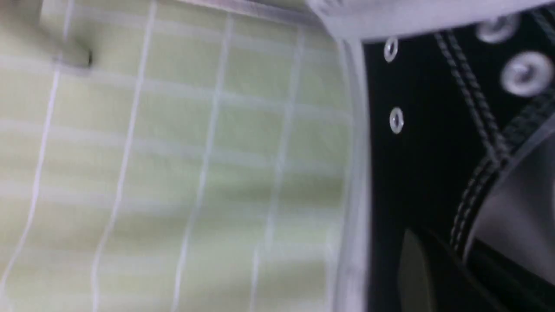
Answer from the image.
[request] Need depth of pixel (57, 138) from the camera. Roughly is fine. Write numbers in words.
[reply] twenty-four centimetres
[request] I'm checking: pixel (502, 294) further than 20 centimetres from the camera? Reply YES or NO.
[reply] NO
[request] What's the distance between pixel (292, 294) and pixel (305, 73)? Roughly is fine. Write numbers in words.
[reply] fifteen centimetres
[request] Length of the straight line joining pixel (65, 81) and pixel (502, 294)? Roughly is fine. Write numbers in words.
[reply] twenty-five centimetres
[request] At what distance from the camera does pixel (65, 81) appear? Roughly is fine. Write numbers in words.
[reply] twenty-four centimetres
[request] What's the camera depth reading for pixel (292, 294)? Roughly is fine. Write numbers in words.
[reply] twenty-six centimetres
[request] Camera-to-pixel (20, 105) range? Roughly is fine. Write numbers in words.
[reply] twenty-four centimetres
